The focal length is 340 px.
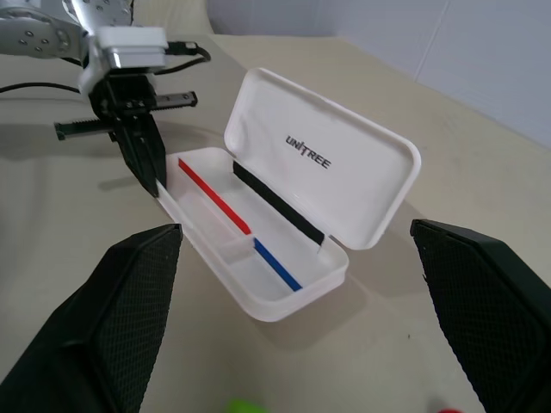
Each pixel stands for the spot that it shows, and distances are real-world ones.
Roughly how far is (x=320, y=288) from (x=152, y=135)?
200 millimetres

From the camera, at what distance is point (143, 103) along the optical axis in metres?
0.292

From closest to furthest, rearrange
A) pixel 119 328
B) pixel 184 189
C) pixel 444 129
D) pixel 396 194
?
pixel 119 328, pixel 396 194, pixel 184 189, pixel 444 129

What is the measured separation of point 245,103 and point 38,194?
0.201 meters

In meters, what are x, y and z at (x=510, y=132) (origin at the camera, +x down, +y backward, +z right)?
(-0.142, -0.641, 0.462)

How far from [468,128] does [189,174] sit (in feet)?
1.763

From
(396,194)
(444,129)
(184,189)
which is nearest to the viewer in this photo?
(396,194)

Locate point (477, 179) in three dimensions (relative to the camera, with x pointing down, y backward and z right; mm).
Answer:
(-37, -468, 289)

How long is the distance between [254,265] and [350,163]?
0.110 m

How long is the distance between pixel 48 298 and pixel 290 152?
0.211 m

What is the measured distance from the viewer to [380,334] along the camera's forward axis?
0.808ft

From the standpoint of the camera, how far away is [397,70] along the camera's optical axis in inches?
32.32

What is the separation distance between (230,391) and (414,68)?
2.776 feet

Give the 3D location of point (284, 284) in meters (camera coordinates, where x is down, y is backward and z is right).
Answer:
(0.061, -0.263, 0.011)

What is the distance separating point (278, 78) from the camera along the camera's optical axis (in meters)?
0.292

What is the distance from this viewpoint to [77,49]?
28.6 cm

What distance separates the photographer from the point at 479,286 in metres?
0.070

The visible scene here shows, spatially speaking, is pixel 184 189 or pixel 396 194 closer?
pixel 396 194

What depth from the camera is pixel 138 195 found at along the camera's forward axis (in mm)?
311

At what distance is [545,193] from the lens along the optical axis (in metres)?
0.467

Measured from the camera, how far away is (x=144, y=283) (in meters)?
0.075

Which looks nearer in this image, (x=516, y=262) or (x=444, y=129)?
(x=516, y=262)

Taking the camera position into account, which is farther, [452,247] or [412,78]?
[412,78]
